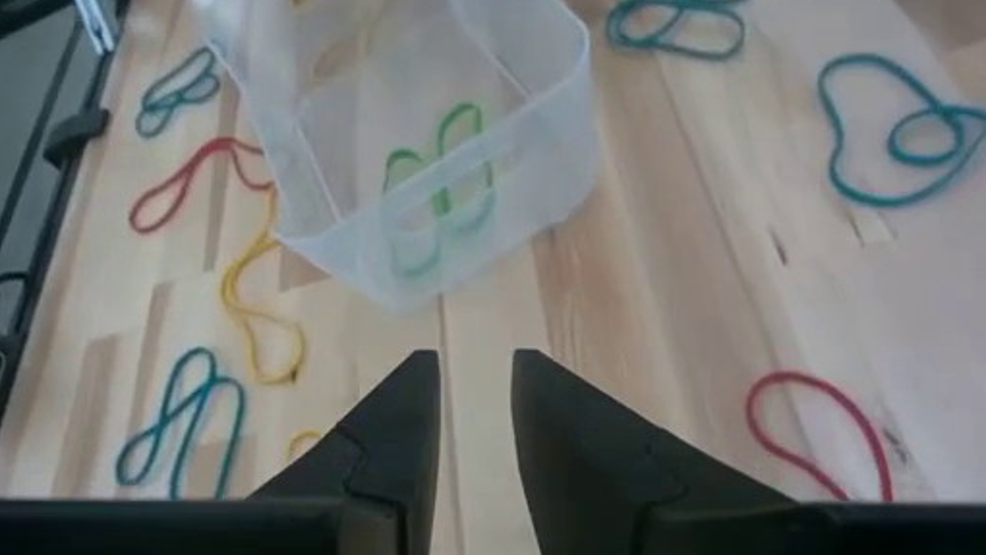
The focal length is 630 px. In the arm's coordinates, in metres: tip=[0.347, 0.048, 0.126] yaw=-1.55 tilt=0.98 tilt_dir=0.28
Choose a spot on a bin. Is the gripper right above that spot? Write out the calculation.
Bin: pixel (405, 97)
Spot straight below the gripper: (593, 523)
Error right in the image ≈ -0.071 m
Error up in the image ≈ 0.237 m
Image right, in the arm's axes = (cos(yaw), sin(yaw)) = (cos(-1.55), sin(-1.55)) = (0.021, -1.000)
Image up, in the arm's axes = (-sin(yaw), cos(yaw)) = (1.000, 0.021)
Move = error right × image right + error up × image up = -0.071 × (0.021, -1.000) + 0.237 × (1.000, 0.021) = (0.236, 0.076) m
New position = tip + move = (0.347, 0.048) + (0.236, 0.076) = (0.583, 0.124) m
Length of the move = √(0.236² + 0.076²) = 0.248 m
Lined up (within 0.02 m)? 0.248 ≥ 0.02, so no
